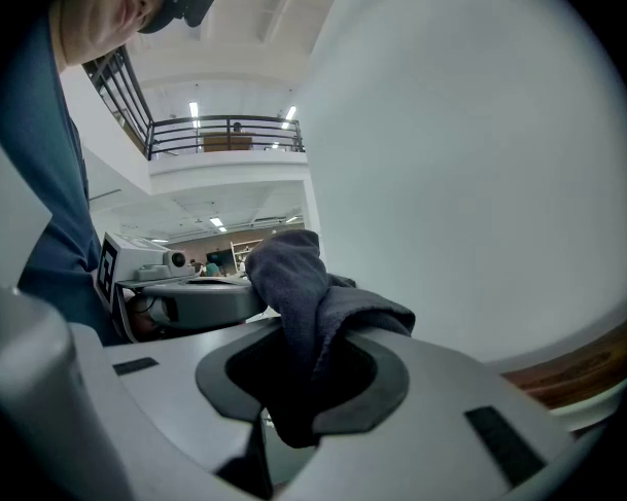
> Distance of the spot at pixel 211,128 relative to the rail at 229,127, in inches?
About 13.1 inches, straight-line.
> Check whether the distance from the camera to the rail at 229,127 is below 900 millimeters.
no
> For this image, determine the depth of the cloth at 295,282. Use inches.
Maybe 4.0 inches.
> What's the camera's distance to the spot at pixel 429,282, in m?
Its depth is about 0.279 meters.
